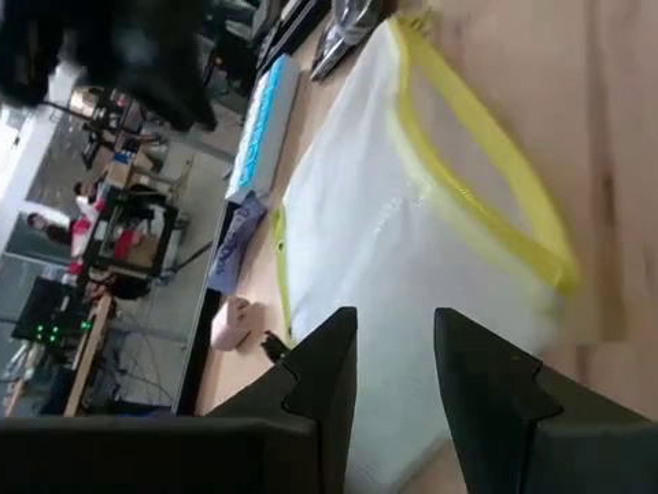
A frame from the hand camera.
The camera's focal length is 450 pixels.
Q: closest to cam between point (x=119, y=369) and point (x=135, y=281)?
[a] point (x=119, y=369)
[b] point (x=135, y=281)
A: [a]
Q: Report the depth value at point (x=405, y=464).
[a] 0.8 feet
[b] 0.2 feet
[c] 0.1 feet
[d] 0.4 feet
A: [a]
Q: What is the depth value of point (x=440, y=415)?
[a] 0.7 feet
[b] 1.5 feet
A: [a]
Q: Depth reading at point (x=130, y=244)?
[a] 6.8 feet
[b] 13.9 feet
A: [b]
